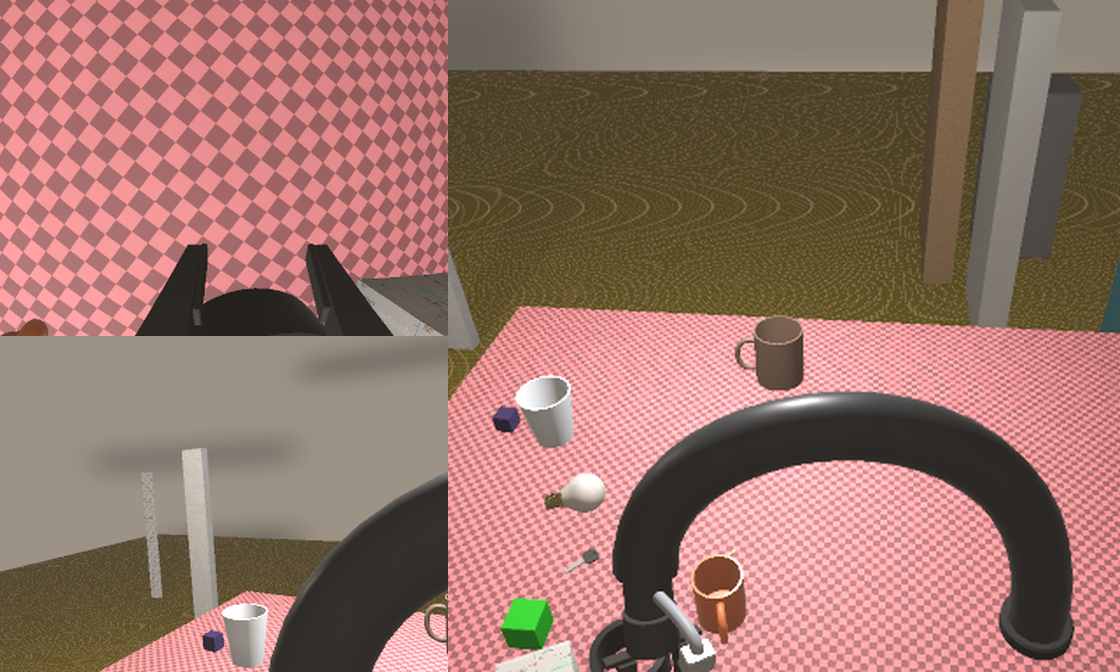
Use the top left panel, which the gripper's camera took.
[request] What distance is the box at pixel (443, 326) from the camera at? Roughly is fine.
[reply] 12 cm
[request] I want to know how far the surface at (93, 30) is from the camera. Roughly is fine.
[reply] 15 cm
[request] Checking: how far is the box at pixel (443, 326) from the surface at (400, 68)? Roughly is fine.
[reply] 15 cm
[request] The surface at (346, 86) — depth? Roughly is fine.
[reply] 18 cm
[request] How far from the camera would you say the surface at (151, 208) is? Roughly is fine.
[reply] 16 cm
[request] How far into the scene is the surface at (237, 282), counting from the camera? Roughly is fine.
[reply] 18 cm
